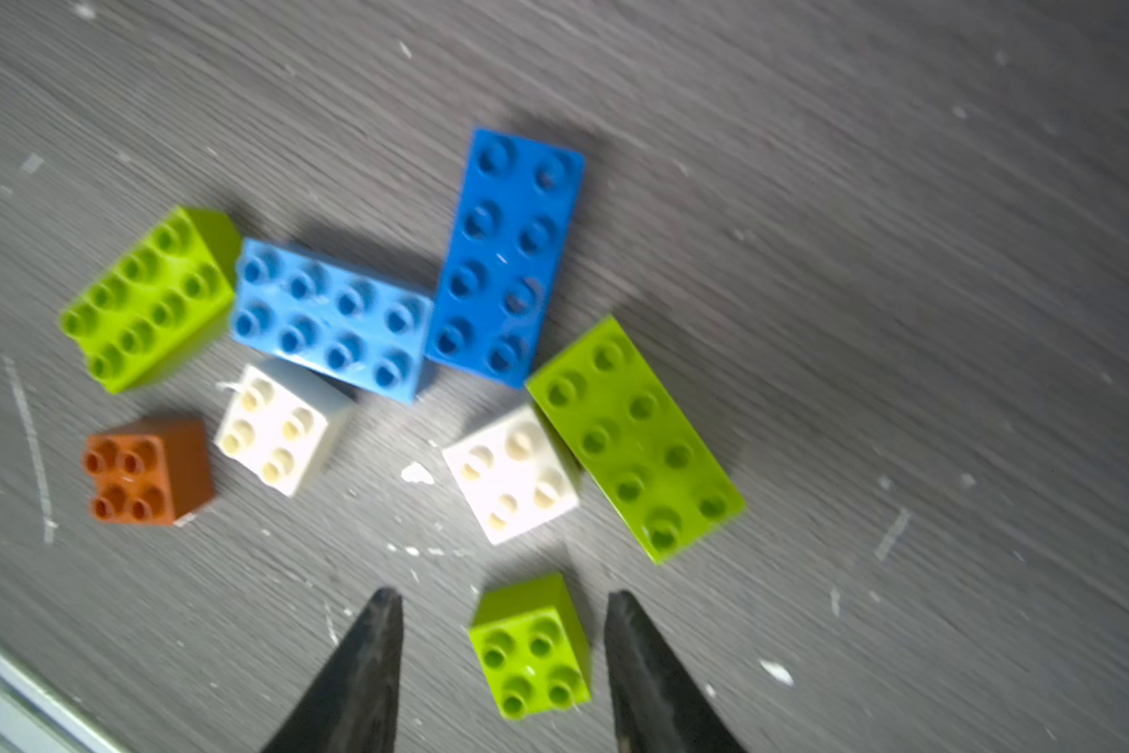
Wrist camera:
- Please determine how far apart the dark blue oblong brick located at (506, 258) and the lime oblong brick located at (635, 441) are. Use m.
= 0.059
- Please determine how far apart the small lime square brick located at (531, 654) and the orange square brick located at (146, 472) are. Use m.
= 0.144
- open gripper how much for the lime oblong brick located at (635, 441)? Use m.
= 0.029
